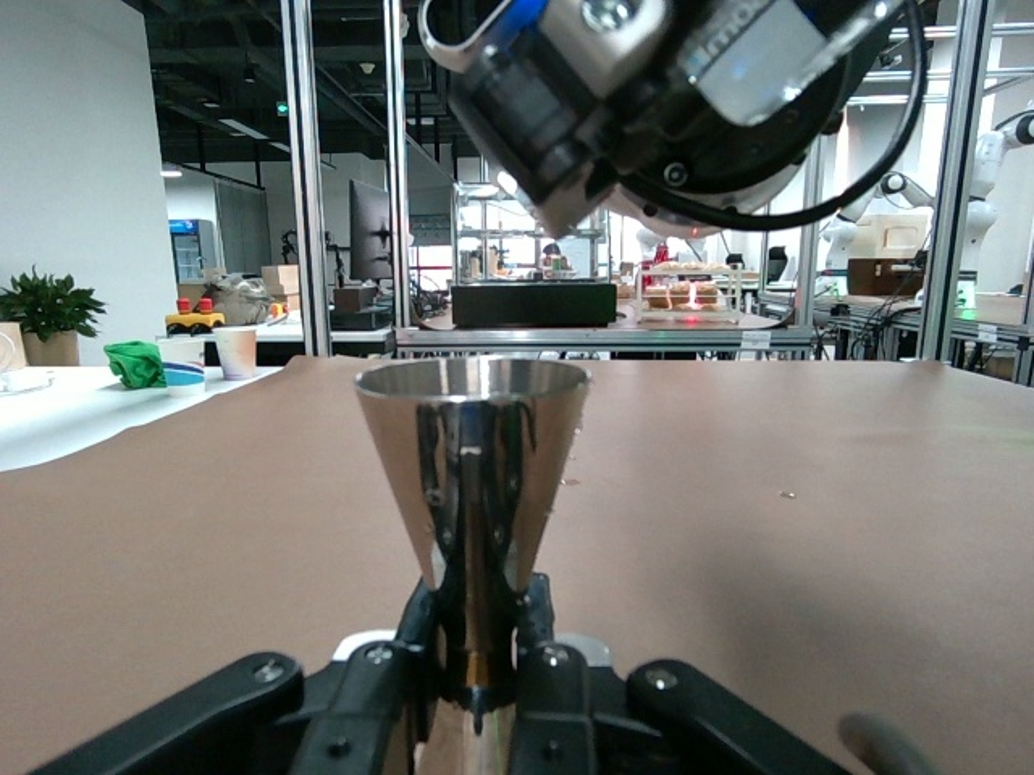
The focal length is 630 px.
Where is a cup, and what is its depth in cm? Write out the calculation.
Position in the image: (184, 351)
Endpoints: (163, 368), (202, 366)
Apparent size = √((202 − 163)² + (368 − 366)²) = 39 px
Real size ≈ 5.6 cm
Distance from the camera = focal length × real size / apparent size = 630 × 5.6 / 39 = 90.5 cm
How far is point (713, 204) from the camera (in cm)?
25.0
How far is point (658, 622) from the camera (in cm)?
32.2
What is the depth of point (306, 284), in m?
1.183
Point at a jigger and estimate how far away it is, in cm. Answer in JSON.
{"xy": [472, 431], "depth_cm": 10.8}
